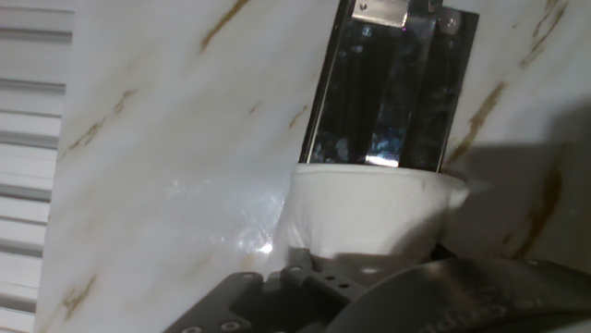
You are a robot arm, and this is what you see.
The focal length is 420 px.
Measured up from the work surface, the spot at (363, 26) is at 4.3 cm.
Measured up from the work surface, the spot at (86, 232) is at 0.0 cm.
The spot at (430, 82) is 3.4 cm above the work surface.
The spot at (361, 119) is 3.9 cm above the work surface.
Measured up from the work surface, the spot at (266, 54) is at 0.0 cm.
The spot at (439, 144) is 2.7 cm above the work surface.
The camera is 31.9 cm above the work surface.
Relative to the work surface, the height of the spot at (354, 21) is 4.4 cm.
